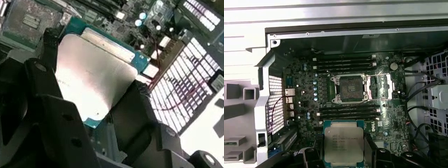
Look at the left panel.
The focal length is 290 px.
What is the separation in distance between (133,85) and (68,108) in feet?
0.23

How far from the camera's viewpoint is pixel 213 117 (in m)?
0.24

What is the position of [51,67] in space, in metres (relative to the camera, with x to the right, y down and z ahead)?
(-0.024, -0.006, 0.112)

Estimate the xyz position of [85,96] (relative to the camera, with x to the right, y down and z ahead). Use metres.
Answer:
(-0.014, 0.007, 0.153)

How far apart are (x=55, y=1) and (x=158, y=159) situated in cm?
26.6

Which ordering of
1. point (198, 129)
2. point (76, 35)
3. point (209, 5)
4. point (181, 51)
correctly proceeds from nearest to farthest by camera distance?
point (76, 35), point (198, 129), point (209, 5), point (181, 51)

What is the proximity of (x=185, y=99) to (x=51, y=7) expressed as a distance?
6.98 inches

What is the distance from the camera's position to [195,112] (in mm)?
250

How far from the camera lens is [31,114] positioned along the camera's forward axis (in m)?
0.09

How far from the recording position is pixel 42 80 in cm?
9.9

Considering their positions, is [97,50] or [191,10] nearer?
[97,50]

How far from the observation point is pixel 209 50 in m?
0.29

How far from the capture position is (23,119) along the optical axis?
3.63 inches

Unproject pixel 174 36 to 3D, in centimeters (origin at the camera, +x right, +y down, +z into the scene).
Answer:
(7.2, -5.6, 35.4)

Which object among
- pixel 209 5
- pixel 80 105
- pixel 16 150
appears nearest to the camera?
pixel 16 150

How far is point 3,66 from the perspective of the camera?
0.10m

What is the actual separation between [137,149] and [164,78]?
0.23m

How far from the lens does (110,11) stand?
335 mm

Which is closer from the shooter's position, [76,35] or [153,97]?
[76,35]

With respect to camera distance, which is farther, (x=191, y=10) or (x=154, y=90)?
(x=154, y=90)

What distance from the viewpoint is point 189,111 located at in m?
0.26

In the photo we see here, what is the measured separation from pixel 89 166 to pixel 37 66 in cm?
5.0

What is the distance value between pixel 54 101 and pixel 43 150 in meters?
0.02
